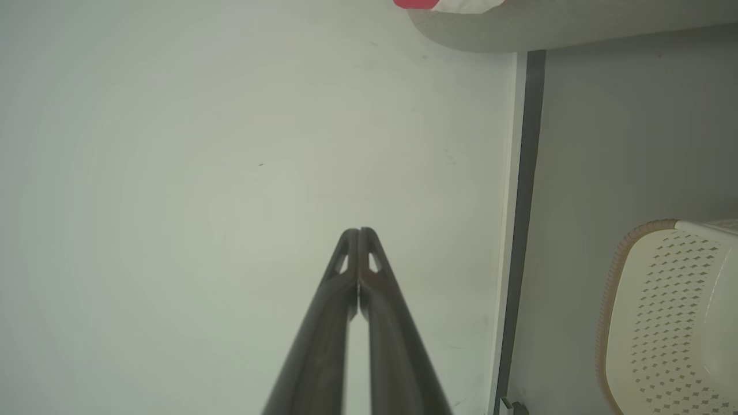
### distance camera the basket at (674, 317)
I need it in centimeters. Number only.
37.7

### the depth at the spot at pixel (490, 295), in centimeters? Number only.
77.2

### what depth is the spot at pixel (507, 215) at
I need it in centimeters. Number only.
68.5

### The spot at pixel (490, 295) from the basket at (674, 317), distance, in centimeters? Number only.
41.1

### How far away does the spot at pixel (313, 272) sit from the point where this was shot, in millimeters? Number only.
663

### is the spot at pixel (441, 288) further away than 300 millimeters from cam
yes

